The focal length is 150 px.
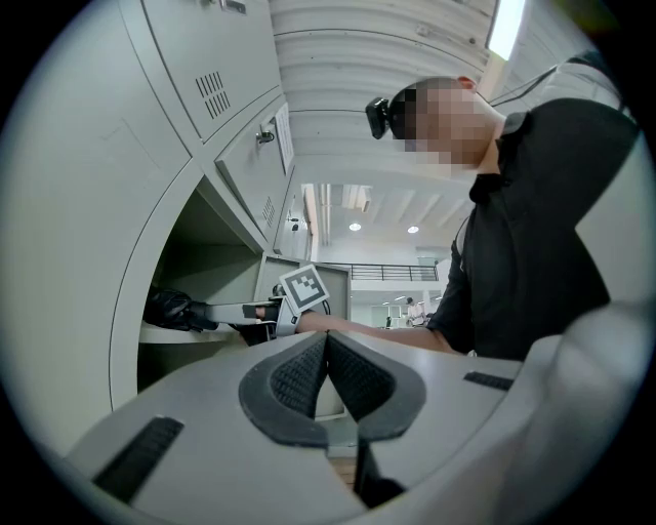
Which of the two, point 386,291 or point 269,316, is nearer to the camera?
point 269,316

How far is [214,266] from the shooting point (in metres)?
0.395

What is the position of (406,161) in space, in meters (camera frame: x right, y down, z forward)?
(0.945, -1.189, 1.545)

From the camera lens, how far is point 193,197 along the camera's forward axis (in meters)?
0.206

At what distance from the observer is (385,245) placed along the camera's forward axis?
20.297 ft

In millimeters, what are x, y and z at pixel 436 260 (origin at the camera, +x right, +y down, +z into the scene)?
(4739, 6, 5931)

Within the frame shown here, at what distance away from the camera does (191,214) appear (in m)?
0.255

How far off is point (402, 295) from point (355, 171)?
575.8cm

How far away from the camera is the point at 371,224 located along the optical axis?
17.692 ft

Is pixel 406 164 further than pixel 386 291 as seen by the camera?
No

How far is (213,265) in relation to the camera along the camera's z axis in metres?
0.396

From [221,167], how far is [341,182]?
5.521 ft

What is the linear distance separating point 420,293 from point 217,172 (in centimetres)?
702.2

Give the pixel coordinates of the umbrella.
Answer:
(169, 306)

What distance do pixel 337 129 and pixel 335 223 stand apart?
4182 mm

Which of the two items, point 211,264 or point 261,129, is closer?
point 261,129

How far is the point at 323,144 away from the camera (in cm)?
145.1

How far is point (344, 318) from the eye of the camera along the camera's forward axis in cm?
42.1
